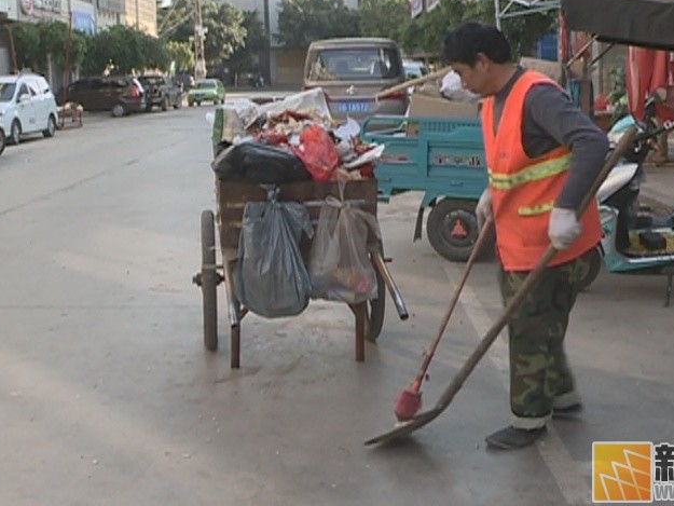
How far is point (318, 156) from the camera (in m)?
5.344
